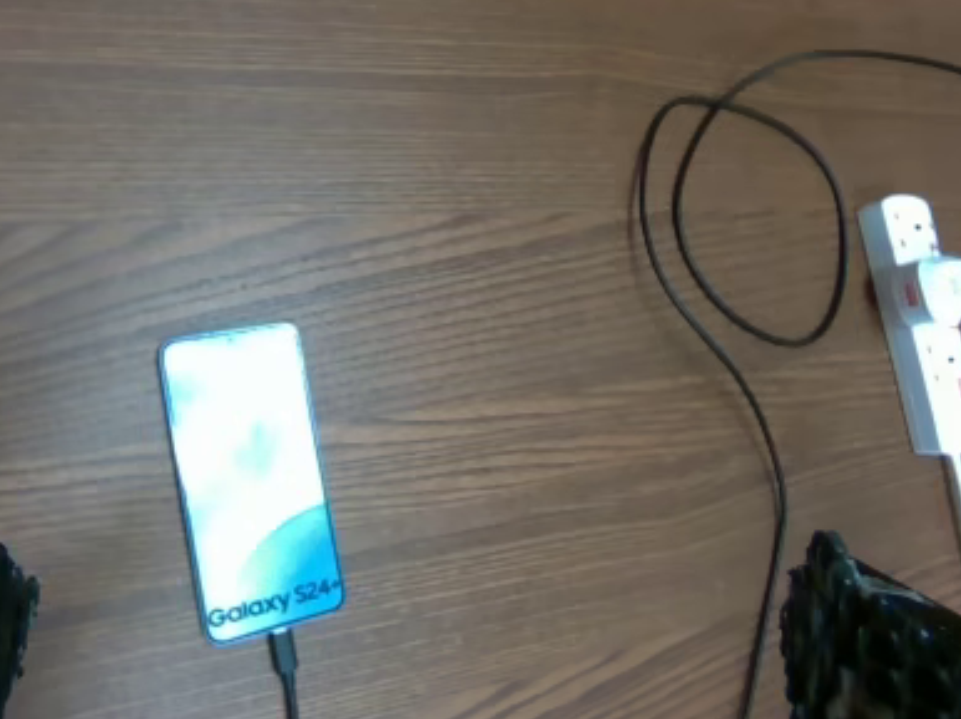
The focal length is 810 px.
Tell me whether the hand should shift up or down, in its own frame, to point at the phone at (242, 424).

down

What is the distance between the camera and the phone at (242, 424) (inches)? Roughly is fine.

17 inches

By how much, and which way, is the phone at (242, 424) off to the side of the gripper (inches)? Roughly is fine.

4 inches to the left

